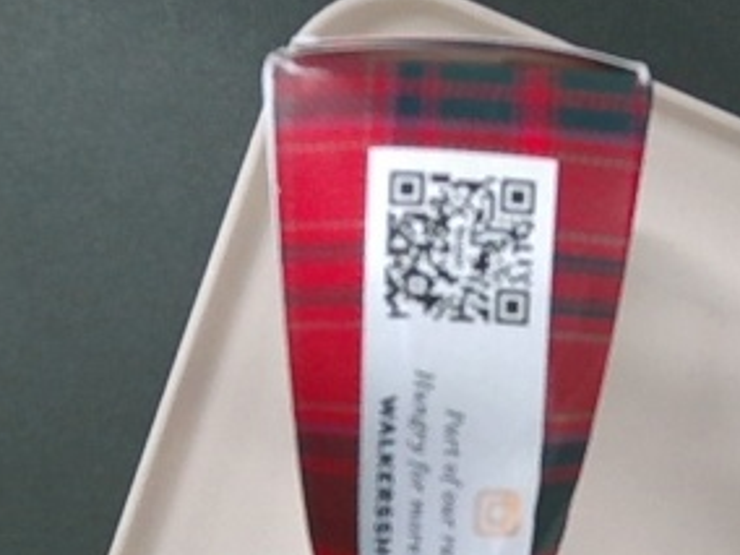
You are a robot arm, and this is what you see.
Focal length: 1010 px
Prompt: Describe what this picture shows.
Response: A red tartan package with a white QR code label is seen close up over a pale beige tray-like object on a dark surface.

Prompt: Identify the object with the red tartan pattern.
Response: It is a package that appears to be for Walkers shortbread.

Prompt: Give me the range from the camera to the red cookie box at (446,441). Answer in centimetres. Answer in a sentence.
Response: The red cookie box at (446,441) lies at roughly 9.6 centimetres from the camera.

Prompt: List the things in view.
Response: A red plaid package with a QR code label, a pale beige tray-like object and a dark grey surface are in view.

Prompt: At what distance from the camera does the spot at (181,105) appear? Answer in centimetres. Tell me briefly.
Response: The spot at (181,105) sits 26.7 centimetres from the camera.

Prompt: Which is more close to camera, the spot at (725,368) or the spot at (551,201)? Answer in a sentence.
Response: The spot at (725,368) and the spot at (551,201) differ in depth, and the closer of them is the spot at (551,201).

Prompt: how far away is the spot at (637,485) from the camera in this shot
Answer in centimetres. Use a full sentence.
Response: The distance from the camera to the spot at (637,485) comes out to 27.4 centimetres.

